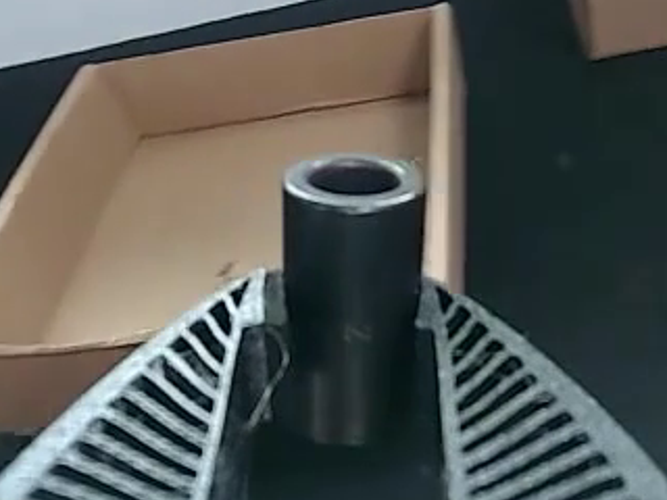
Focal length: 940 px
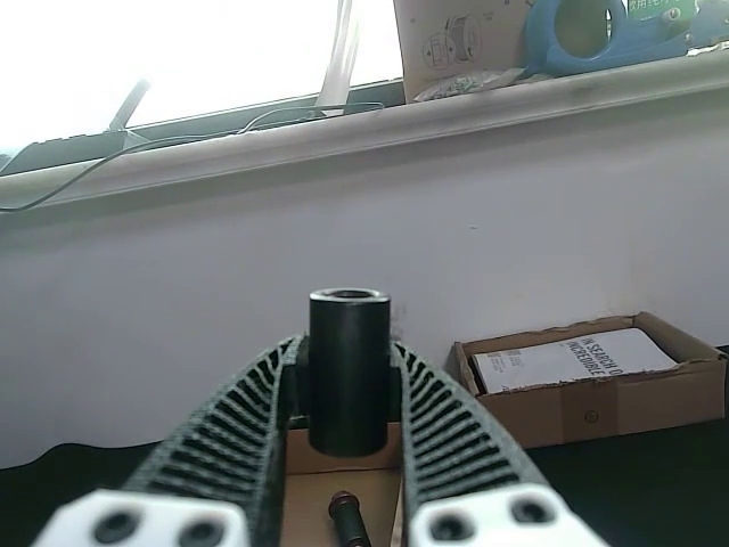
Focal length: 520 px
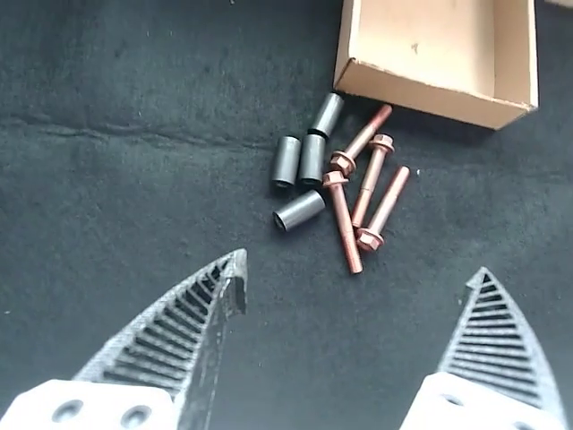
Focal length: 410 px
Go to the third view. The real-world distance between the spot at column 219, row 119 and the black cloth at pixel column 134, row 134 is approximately 0.06 meters.
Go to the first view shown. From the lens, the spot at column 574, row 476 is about 0.10 meters away.
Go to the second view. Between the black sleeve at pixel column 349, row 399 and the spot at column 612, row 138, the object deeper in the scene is the spot at column 612, row 138.
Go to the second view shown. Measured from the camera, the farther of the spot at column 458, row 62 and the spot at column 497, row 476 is the spot at column 458, row 62.
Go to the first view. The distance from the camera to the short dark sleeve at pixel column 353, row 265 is 0.12 meters.
